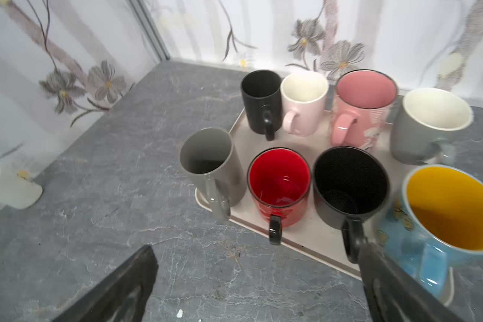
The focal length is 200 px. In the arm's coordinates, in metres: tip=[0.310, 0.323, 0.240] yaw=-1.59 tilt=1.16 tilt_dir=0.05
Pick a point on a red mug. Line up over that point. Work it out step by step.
Red mug: at (279, 186)
Spot straight below the gripper: (283, 297)
Offset right in the image ~ 0.008 m
Offset up in the image ~ 0.144 m
Image right, in the arm's axes = (cos(yaw), sin(yaw)) = (cos(-1.59), sin(-1.59)) = (-0.019, -1.000)
Image up, in the arm's axes = (-sin(yaw), cos(yaw)) = (1.000, -0.019)
Move = offset right * image right + offset up * image up = 0.008 * (-0.019, -1.000) + 0.144 * (1.000, -0.019) = (0.144, -0.011) m
Goal = tip + move = (0.310, 0.323) + (0.144, -0.011) = (0.454, 0.312) m
Distance to move = sqrt(0.144**2 + (-0.011)**2) = 0.144 m
Lined up already (within 0.02 m)? 0.144 >= 0.02, so no
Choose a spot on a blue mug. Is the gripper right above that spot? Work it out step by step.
Blue mug: at (449, 217)
Spot straight below the gripper: (283, 297)
Offset right in the image ~ 0.204 m
Offset up in the image ~ 0.064 m
Image right, in the arm's axes = (cos(yaw), sin(yaw)) = (cos(-1.59), sin(-1.59)) = (-0.019, -1.000)
Image up, in the arm's axes = (-sin(yaw), cos(yaw)) = (1.000, -0.019)
Move = offset right * image right + offset up * image up = 0.204 * (-0.019, -1.000) + 0.064 * (1.000, -0.019) = (0.060, -0.205) m
Goal = tip + move = (0.310, 0.323) + (0.060, -0.205) = (0.370, 0.118) m
Distance to move = sqrt(0.060**2 + (-0.205)**2) = 0.214 m
Lined up (within 0.02 m)? 0.214 >= 0.02, so no
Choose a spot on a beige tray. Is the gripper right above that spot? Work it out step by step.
Beige tray: at (307, 236)
Spot straight below the gripper: (283, 297)
Offset right in the image ~ 0.044 m
Offset up in the image ~ 0.071 m
Image right, in the arm's axes = (cos(yaw), sin(yaw)) = (cos(-1.59), sin(-1.59)) = (-0.019, -1.000)
Image up, in the arm's axes = (-sin(yaw), cos(yaw)) = (1.000, -0.019)
Move = offset right * image right + offset up * image up = 0.044 * (-0.019, -1.000) + 0.071 * (1.000, -0.019) = (0.070, -0.045) m
Goal = tip + move = (0.310, 0.323) + (0.070, -0.045) = (0.380, 0.278) m
Distance to move = sqrt(0.070**2 + (-0.045)**2) = 0.083 m
Lined up (within 0.02 m)? 0.083 >= 0.02, so no
